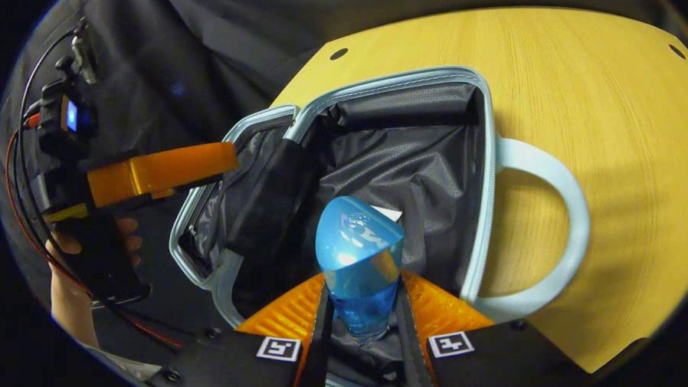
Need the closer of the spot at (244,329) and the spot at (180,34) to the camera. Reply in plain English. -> The spot at (244,329) sits closer.
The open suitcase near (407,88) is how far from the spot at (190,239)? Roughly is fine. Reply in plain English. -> It's about 17 in.
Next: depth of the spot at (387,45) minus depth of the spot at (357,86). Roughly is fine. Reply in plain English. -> Roughly 8 in farther from the camera.
